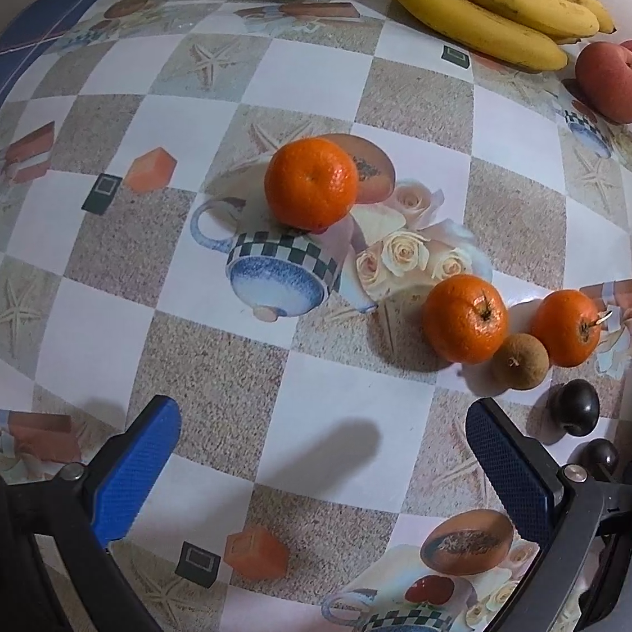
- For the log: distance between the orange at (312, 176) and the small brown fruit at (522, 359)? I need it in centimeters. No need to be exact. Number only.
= 12
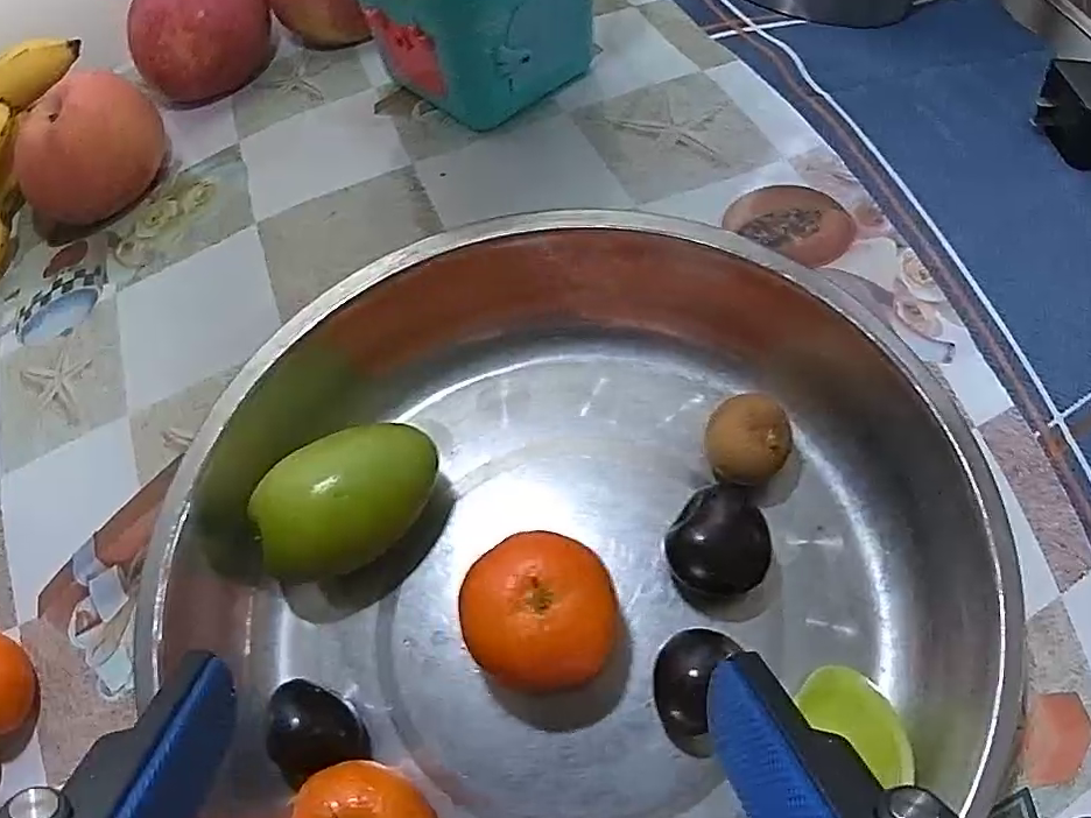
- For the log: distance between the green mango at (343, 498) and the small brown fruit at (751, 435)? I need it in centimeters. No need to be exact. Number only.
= 11
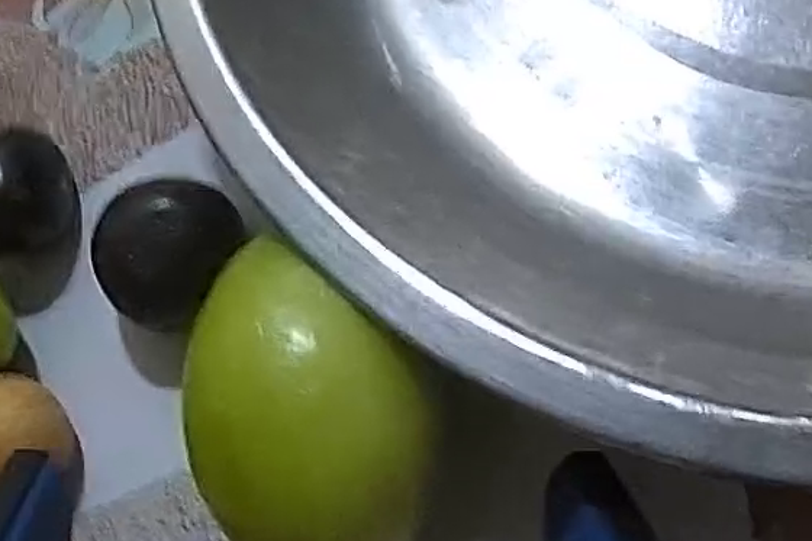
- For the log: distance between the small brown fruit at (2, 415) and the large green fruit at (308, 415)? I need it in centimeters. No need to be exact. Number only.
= 7
